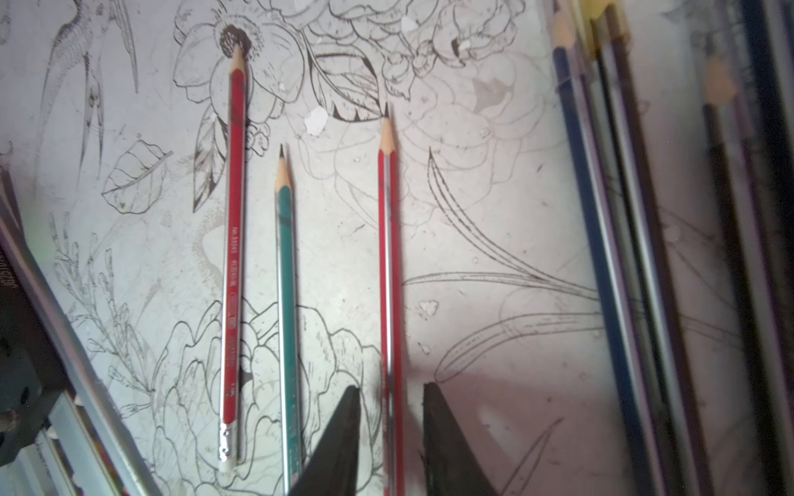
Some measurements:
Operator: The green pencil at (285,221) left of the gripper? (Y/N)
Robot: Y
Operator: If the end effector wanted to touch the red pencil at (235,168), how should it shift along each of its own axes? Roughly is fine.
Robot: 7 centimeters to the left, 6 centimeters up, 7 centimeters forward
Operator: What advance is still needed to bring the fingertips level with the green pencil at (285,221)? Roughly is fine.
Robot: ~5 centimeters
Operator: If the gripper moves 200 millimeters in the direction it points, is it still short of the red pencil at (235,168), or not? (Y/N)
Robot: N
